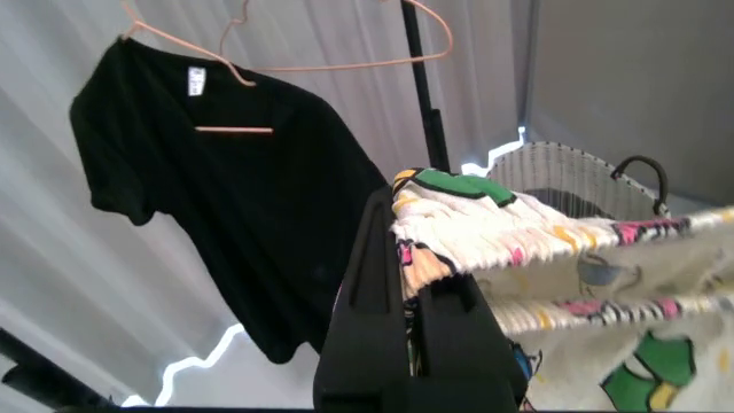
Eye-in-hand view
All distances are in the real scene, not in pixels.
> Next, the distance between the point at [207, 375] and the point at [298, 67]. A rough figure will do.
~104 centimetres.
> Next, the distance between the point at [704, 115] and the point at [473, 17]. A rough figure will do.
~80 centimetres.
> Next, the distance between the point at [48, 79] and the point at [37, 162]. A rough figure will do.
~22 centimetres.
